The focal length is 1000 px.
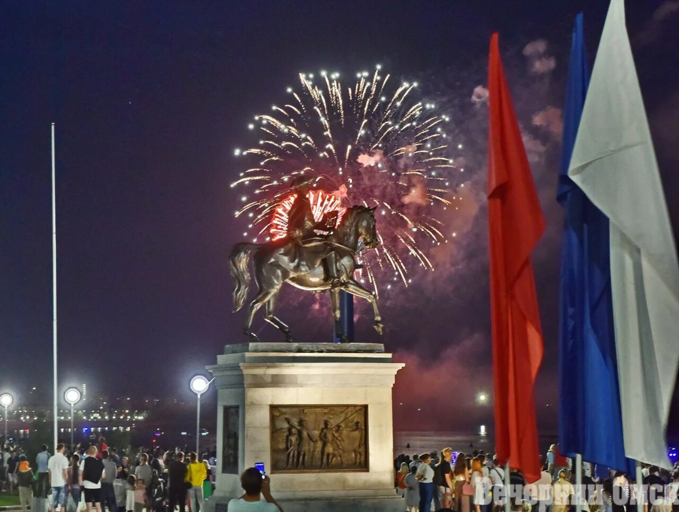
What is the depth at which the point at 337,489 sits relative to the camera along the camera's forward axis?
2019cm

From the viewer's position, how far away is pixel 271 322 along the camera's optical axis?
21.7m

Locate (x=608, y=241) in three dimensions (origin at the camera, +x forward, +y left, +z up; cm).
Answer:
(1148, -310, 16)

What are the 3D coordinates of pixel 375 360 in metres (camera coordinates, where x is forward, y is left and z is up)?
(21.14, -0.76, -2.23)

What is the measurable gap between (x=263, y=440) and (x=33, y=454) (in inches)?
653

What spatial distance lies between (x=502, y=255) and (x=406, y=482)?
37.2 ft

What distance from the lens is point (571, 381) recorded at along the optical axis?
11.4m

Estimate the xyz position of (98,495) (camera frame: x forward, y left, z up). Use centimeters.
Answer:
(2180, 527, -526)

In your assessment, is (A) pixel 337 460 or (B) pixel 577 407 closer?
(B) pixel 577 407

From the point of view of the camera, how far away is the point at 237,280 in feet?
70.6

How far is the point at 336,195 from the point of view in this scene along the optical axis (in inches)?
1000

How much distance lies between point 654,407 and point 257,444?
10822mm

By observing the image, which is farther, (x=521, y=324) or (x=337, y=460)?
(x=337, y=460)

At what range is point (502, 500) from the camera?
2139 centimetres

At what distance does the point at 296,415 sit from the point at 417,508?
13.9 feet

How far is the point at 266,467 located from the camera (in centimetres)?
1981

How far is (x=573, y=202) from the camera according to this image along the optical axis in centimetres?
1150

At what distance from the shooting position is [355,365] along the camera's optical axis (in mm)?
20688

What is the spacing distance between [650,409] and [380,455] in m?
10.7

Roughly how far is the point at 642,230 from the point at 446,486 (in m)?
12.9
